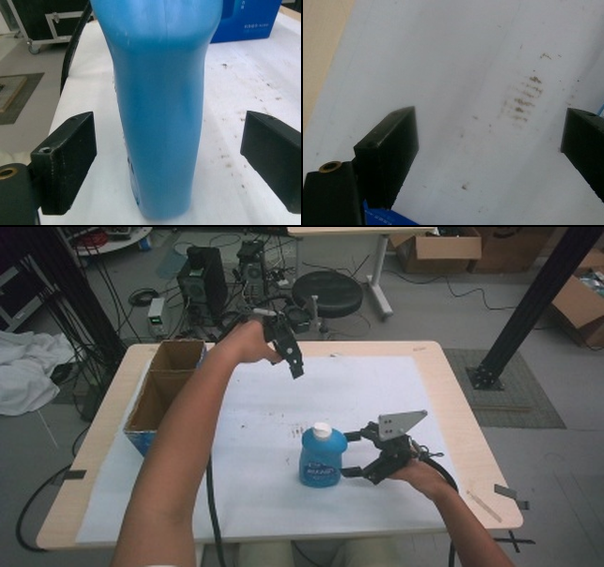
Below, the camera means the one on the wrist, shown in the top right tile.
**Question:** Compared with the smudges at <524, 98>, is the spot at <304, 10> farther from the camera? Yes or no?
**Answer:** Yes.

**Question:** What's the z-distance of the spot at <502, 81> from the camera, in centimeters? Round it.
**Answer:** 27 centimeters.

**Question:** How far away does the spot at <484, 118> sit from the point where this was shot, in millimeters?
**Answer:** 278 millimeters.

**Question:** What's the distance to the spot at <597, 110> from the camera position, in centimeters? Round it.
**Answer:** 26 centimeters.

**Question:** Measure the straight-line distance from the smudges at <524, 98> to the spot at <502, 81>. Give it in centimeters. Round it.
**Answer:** 4 centimeters.

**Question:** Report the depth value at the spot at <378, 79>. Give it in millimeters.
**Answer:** 293 millimeters.

